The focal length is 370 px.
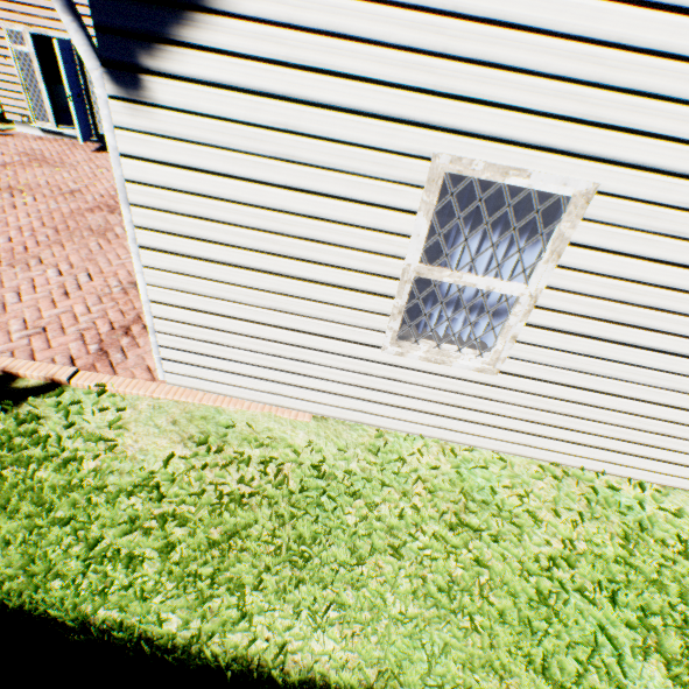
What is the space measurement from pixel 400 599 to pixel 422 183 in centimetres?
279

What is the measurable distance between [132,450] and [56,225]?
5685 millimetres

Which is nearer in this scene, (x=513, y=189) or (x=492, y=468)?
(x=513, y=189)

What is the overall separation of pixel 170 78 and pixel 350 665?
146 inches

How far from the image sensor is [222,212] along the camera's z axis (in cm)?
276

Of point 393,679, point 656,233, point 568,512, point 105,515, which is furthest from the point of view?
point 568,512

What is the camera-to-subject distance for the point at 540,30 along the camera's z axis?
1.96m

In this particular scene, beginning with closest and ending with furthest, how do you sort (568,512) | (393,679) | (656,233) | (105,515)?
(393,679) → (656,233) → (105,515) → (568,512)

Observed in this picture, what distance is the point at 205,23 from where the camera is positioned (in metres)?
2.14

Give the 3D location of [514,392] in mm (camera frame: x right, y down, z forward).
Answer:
(1538, 437, 3347)

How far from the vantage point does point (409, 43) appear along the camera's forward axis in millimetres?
2066

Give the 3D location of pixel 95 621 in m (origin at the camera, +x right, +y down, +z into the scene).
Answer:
(-1.52, 1.70, 2.23)

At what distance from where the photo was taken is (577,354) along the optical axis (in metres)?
3.03

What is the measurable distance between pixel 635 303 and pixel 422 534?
2.38m

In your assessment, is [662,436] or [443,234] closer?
[443,234]

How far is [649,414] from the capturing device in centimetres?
328

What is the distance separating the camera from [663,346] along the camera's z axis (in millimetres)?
2886

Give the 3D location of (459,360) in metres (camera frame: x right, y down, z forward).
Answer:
(1.01, 0.15, 3.26)

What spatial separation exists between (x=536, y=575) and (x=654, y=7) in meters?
3.44

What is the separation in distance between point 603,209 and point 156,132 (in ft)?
9.62

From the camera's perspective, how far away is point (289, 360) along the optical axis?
11.5 feet

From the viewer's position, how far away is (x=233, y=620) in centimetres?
217

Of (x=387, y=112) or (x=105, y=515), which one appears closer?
(x=387, y=112)
